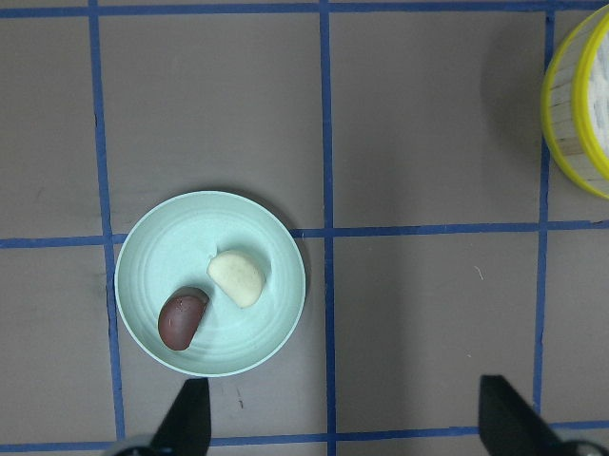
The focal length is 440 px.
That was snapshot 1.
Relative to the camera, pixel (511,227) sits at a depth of 19.5 inches.
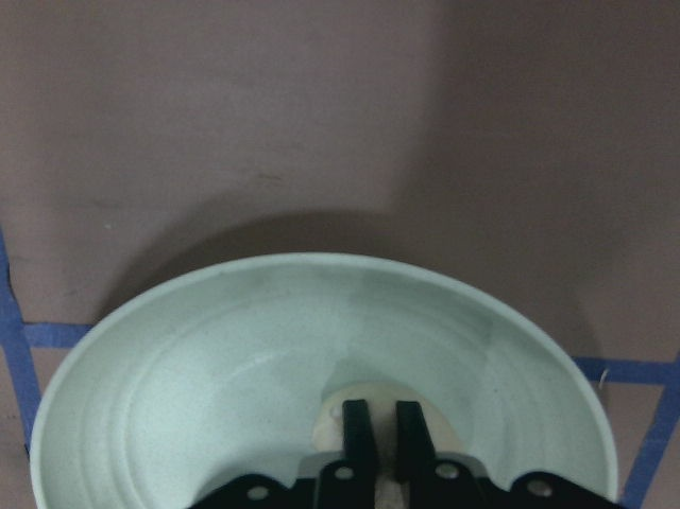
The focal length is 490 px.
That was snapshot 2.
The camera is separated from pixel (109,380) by 6.4 inches.
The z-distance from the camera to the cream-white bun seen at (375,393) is 6.6 inches.
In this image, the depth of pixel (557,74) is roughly 5.4 inches.
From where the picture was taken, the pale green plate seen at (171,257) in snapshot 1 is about 19.0 inches away.
